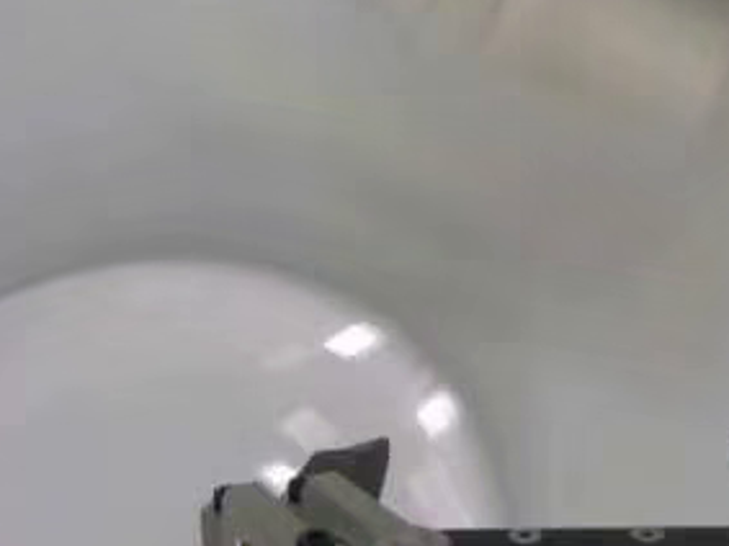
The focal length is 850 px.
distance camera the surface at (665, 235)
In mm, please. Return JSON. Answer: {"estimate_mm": 470}
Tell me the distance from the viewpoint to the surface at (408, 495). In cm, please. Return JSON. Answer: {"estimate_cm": 44.1}
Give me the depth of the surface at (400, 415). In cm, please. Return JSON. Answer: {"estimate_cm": 43.2}
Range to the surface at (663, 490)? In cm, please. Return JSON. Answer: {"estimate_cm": 48.2}
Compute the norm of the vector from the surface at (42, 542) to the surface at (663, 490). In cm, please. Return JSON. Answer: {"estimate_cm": 32.4}
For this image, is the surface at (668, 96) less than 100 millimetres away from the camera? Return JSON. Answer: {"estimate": false}
